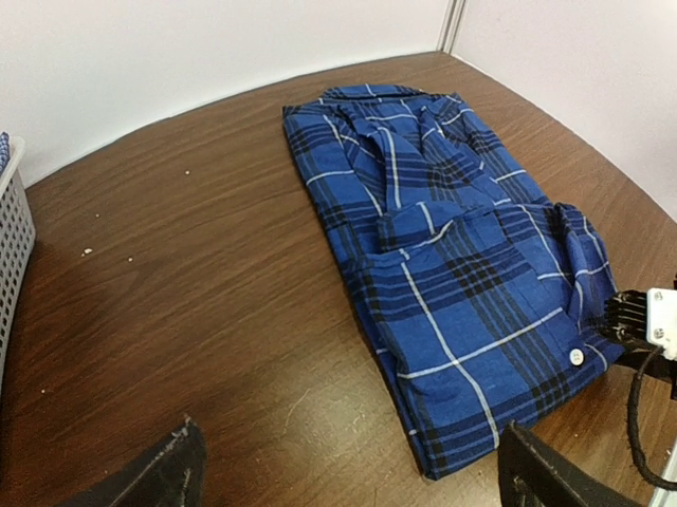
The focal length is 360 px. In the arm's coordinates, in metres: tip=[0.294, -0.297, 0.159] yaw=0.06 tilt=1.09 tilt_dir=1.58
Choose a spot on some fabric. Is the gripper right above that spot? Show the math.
Fabric: pixel (480, 280)
Going straight down, the gripper lands at: (327, 476)
Error right in the picture ≈ 0.116 m
Error up in the picture ≈ 0.144 m
Picture right, in the arm's axes = (cos(yaw), sin(yaw)) = (cos(0.06), sin(0.06)) = (0.998, 0.060)
Picture up, in the arm's axes = (-sin(yaw), cos(yaw)) = (-0.060, 0.998)
Move = error right × picture right + error up × picture up = 0.116 × (0.998, 0.060) + 0.144 × (-0.060, 0.998) = (0.107, 0.151) m
Target = tip + move = (0.294, -0.297) + (0.107, 0.151) = (0.401, -0.146) m
Length of the move = √(0.107² + 0.151²) = 0.185 m
Lined up (within 0.02 m)? 0.185 ≥ 0.02, so no
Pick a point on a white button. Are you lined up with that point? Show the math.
White button: pixel (577, 358)
Going straight down, the gripper lands at: (327, 476)
Error right in the picture ≈ 0.184 m
Error up in the picture ≈ 0.069 m
Picture right, in the arm's axes = (cos(yaw), sin(yaw)) = (cos(0.06), sin(0.06)) = (0.998, 0.060)
Picture up, in the arm's axes = (-sin(yaw), cos(yaw)) = (-0.060, 0.998)
Move = error right × picture right + error up × picture up = 0.184 × (0.998, 0.060) + 0.069 × (-0.060, 0.998) = (0.179, 0.080) m
Target = tip + move = (0.294, -0.297) + (0.179, 0.080) = (0.473, -0.217) m
Length of the move = √(0.179² + 0.080²) = 0.196 m
Lined up (within 0.02 m)? 0.196 ≥ 0.02, so no
